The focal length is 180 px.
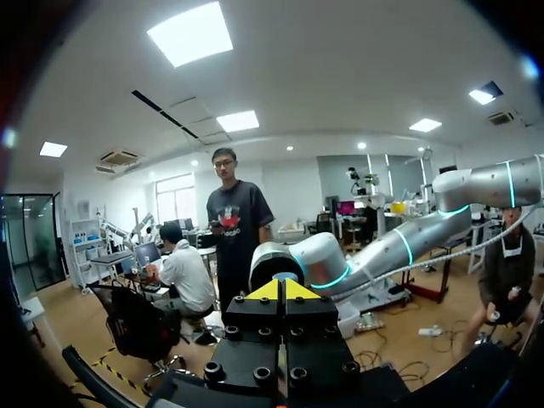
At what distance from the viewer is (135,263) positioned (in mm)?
1967

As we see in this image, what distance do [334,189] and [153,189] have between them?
583.0cm

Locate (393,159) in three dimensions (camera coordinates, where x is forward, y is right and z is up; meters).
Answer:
(4.975, 3.741, 1.773)

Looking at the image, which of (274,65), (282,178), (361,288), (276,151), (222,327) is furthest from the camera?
(282,178)

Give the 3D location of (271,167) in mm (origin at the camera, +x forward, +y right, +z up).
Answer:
(4898, -248, 1266)

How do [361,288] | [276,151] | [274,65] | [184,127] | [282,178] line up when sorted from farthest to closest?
[282,178] → [276,151] → [184,127] → [274,65] → [361,288]

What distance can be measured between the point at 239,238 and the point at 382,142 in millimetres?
4234

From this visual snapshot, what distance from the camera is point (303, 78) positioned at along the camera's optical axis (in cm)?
163.6

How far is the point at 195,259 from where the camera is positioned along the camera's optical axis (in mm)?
1409

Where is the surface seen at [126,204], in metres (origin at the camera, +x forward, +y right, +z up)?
(3.755, -4.413, 0.237)

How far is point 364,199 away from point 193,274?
187.2cm

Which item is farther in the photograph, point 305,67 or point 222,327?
point 222,327

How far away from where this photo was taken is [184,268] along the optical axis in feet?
4.282

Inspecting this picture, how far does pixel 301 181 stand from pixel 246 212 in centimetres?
388.0

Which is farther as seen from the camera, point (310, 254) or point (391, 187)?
point (391, 187)

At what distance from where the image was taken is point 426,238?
31.6 centimetres

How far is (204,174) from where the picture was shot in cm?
482.4

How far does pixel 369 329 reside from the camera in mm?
1285

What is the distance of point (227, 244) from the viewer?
4.221 ft

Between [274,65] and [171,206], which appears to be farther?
[171,206]

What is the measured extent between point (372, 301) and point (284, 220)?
3485mm

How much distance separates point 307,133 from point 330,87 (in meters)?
1.462

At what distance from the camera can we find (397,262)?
33.3cm
